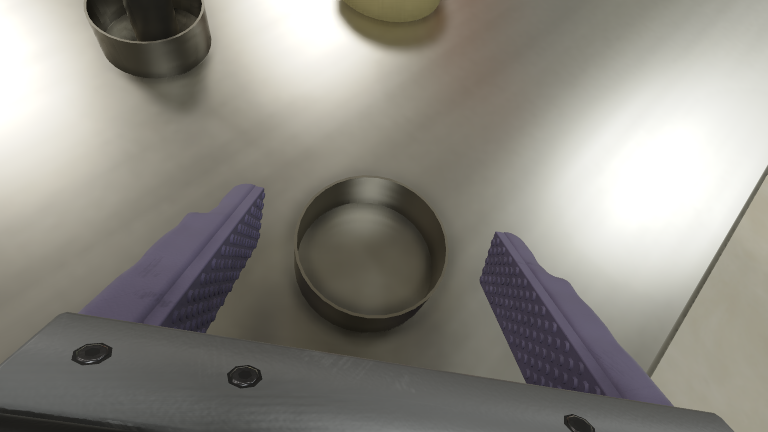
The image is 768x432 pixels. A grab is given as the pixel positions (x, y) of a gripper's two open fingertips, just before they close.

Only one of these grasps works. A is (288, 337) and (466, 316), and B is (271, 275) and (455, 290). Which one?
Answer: B

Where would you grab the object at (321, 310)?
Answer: [[280, 226], [455, 289]]

